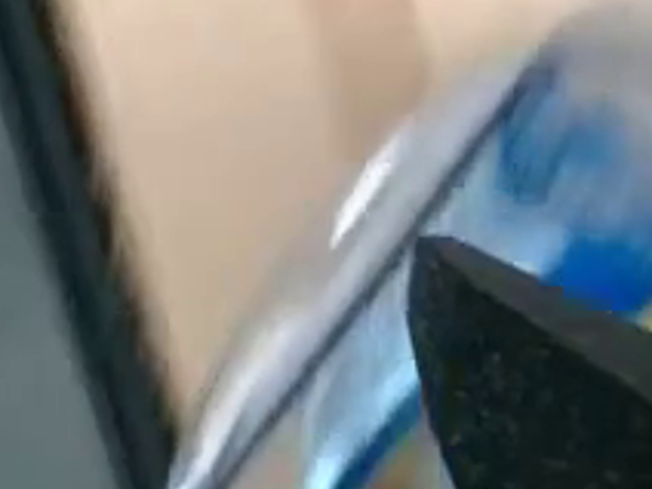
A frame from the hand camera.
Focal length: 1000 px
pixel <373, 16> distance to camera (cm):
28.9
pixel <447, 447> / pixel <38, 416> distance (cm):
112.4
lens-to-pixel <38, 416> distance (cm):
116.0
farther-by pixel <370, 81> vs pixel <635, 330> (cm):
20.4
